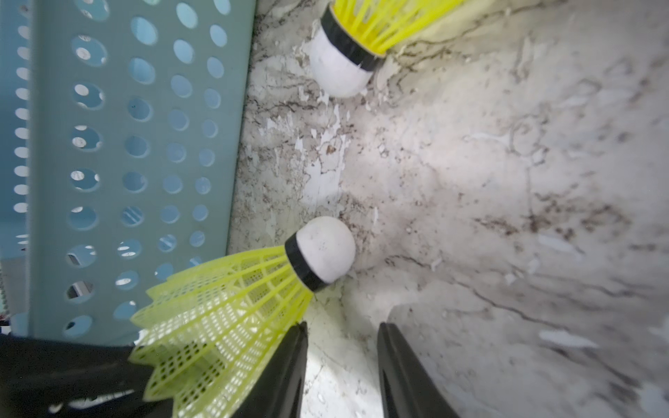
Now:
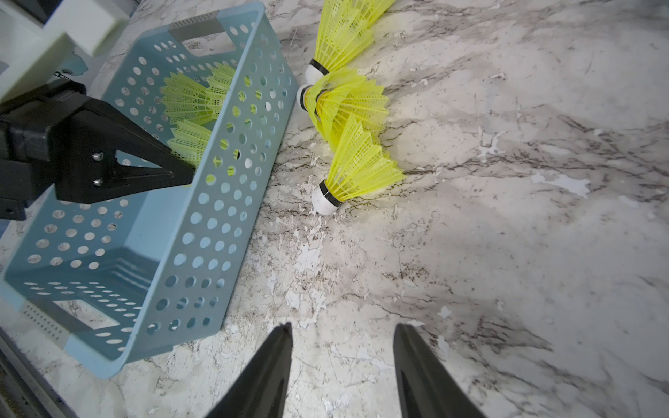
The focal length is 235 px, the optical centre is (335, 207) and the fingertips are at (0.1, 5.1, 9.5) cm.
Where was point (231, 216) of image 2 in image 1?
[181, 131]
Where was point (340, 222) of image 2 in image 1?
[378, 110]
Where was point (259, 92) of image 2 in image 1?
out of view
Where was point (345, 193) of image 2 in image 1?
[388, 35]
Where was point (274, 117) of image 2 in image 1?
out of view
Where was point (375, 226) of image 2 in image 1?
[460, 107]
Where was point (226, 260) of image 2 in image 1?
[198, 204]
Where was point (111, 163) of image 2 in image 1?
out of view
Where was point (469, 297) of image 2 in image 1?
out of view
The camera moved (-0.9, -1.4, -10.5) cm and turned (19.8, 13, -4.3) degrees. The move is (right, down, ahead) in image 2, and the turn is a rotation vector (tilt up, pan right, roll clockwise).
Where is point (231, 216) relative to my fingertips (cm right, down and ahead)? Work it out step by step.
In image 1: (181, 131)
Lens distortion: small
With the camera's turn undone = (181, 131) rotated by (-19.8, -13, 4.3) degrees = (108, 194)
Shift in x = 108 - 231 = -123 px
Pixels from centre = 108 - 335 = -227 px
Depth = (focal length * move right - pixels from centre * move ahead) / shift = (235 * (-0.9) - (-227) * (-10.5)) / (-123) = (-211.5 - 2383.5) / (-123) = -2595 / (-123) = 21.1 cm
Right of the camera = (x - centre x) * depth / focal length = (231 - 335) * 21.1 / 235 = -9.3 cm
Down from the camera = (y - centre y) * depth / focal length = (216 - 207) * 21.1 / 235 = 0.8 cm
From the fingertips = (right, down, depth) - fingertips = (-9.3, 0.8, 21.1) - (0.1, 5.1, 9.5) = (-9.4, -4.3, 11.6) cm
Is that point where the fingertips would close? no
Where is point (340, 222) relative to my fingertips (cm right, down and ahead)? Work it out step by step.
In image 1: (378, 110)
Lens distortion: small, but non-square pixels can throw off triangulation
Depth by eye: about 21.4 cm
Right of the camera = (x - centre x) * depth / focal length = (340 - 335) * 21.4 / 235 = 0.5 cm
Down from the camera = (y - centre y) * depth / focal length = (222 - 207) * 21.4 / 235 = 1.4 cm
From the fingertips = (right, down, depth) - fingertips = (0.5, 1.4, 21.4) - (0.1, 5.1, 9.5) = (0.4, -3.7, 11.9) cm
Is that point where the fingertips would close? no
